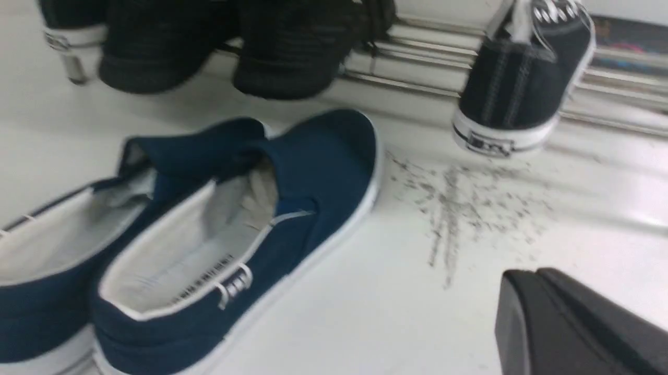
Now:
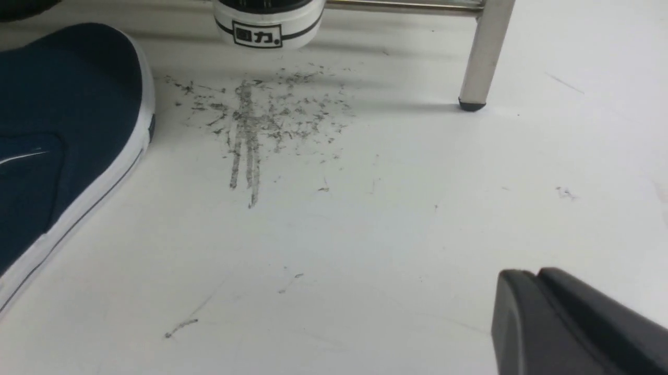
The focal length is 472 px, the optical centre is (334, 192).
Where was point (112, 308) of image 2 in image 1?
[325, 347]
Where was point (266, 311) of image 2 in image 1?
out of view
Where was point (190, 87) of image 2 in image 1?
[405, 165]
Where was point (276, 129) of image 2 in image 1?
[476, 218]
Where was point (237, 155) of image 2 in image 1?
[438, 236]
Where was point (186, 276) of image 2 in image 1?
[384, 337]
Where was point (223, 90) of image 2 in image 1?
[433, 173]
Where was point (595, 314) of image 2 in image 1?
on the gripper
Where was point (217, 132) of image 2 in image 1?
[423, 211]
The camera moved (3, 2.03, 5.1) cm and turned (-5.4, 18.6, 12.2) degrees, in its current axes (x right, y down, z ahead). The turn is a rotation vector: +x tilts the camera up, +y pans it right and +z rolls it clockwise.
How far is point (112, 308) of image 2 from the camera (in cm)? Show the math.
Match in image 1: (325, 347)
Lens distortion: small
Corrected for the turn = (325, 347) rotated by (5.4, -18.6, -12.2) degrees = (199, 320)
Shift in x = 199 − 112 = 87 px
Pixels from centre = 199 − 334 = -135 px
Depth = (focal length × move right − pixels from centre × move ahead) ÷ shift = (472 × 3 − (-135) × 5.1) ÷ 87 = (1416 − (-688.5)) ÷ 87 = 2104.5 ÷ 87 = 24.2 cm
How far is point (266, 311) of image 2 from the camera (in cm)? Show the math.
Match in image 1: out of view, so can't triangulate
Depth ≈ 24.9 cm
